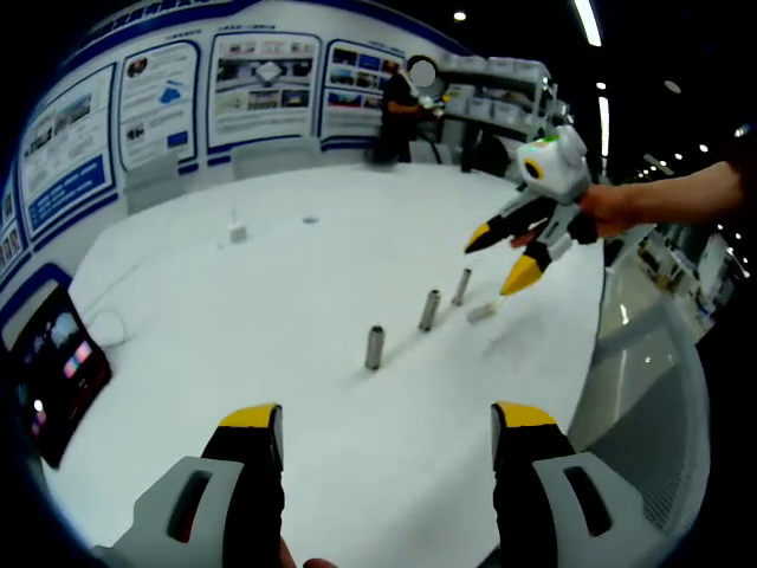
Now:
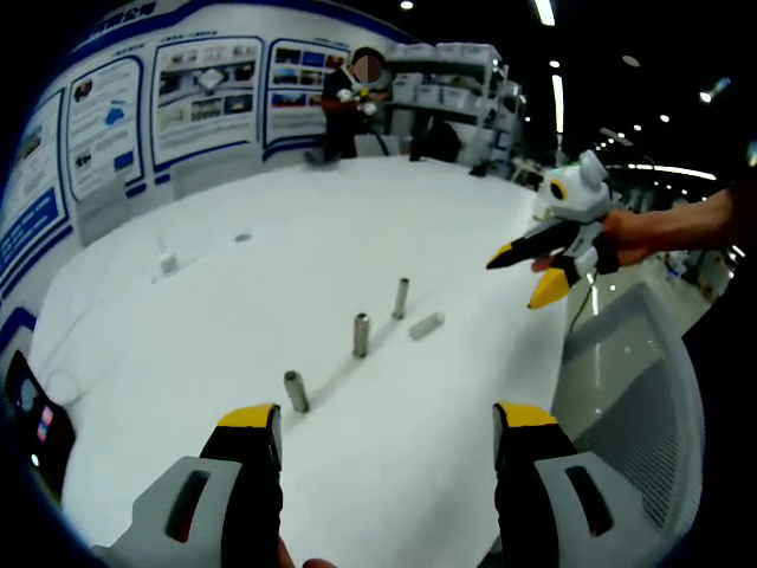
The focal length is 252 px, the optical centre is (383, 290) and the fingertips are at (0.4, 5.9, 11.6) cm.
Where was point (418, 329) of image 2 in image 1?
[473, 315]
